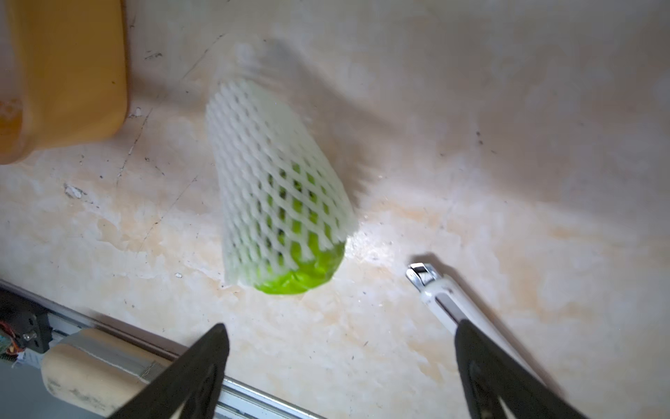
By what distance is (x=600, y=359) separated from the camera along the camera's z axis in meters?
0.171

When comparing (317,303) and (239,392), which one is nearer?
(317,303)

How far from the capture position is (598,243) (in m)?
0.150

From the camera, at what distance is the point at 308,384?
0.240m

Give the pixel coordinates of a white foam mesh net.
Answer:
(268,152)

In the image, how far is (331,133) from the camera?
0.541 ft

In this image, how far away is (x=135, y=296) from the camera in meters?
0.255

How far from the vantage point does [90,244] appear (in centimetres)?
24.7

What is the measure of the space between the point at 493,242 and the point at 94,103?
286 mm

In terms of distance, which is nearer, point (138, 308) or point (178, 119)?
point (178, 119)

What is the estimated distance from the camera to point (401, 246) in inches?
7.00

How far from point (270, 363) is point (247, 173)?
0.205 m

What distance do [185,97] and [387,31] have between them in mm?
153

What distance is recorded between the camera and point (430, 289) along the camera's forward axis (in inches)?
6.71

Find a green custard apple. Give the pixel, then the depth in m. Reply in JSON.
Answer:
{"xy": [304, 279], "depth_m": 0.123}

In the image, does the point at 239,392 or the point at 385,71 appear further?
the point at 239,392

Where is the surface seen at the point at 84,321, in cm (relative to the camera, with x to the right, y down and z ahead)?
(-30.6, 13.1, 28.4)

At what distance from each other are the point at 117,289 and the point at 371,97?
32.3 cm

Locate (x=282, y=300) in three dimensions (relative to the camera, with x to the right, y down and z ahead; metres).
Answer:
(-0.050, 0.081, 0.216)
